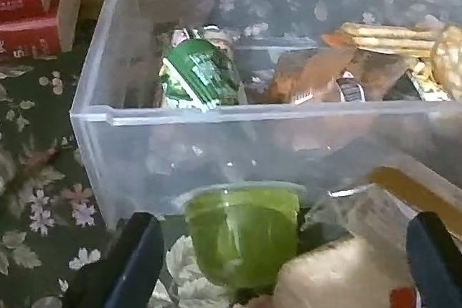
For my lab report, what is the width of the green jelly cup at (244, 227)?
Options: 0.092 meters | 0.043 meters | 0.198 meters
0.043 meters
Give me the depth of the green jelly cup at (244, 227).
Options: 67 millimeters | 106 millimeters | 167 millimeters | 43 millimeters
167 millimeters
